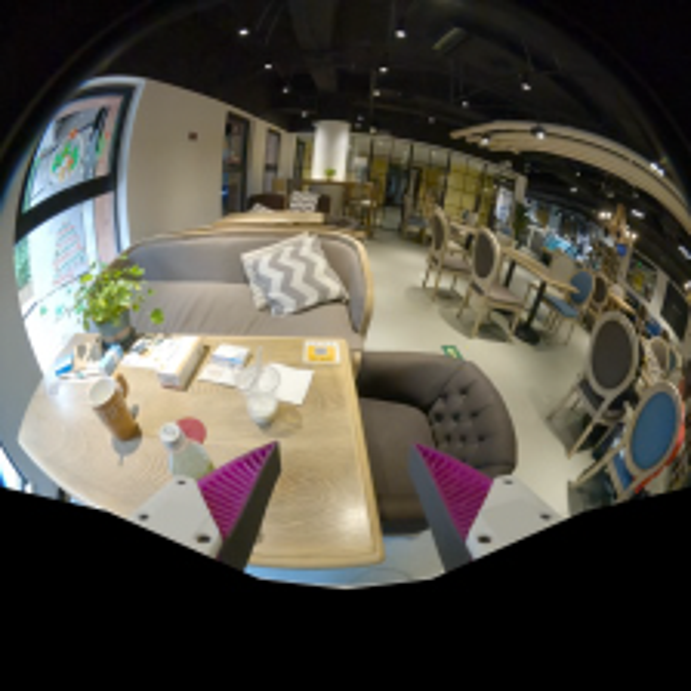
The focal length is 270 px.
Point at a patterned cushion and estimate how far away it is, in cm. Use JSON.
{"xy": [291, 276], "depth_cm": 133.0}
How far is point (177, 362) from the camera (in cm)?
57.9
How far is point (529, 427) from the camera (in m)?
1.464
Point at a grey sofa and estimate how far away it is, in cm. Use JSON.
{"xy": [232, 294], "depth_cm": 142.8}
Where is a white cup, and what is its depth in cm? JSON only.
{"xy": [263, 393], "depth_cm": 48.2}
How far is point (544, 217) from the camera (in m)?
5.015
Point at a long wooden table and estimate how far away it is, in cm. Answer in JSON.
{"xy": [325, 464], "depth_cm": 48.1}
